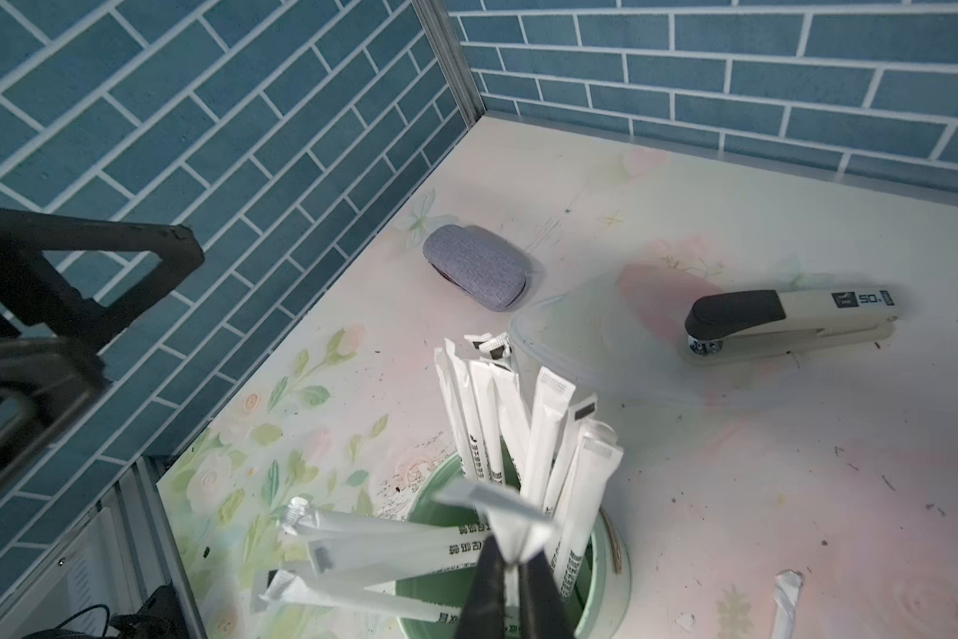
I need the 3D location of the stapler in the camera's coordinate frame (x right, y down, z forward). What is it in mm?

187, 2, 310

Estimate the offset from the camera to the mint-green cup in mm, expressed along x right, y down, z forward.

43, 119, 180

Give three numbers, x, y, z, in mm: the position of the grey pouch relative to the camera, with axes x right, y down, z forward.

-40, -69, 466

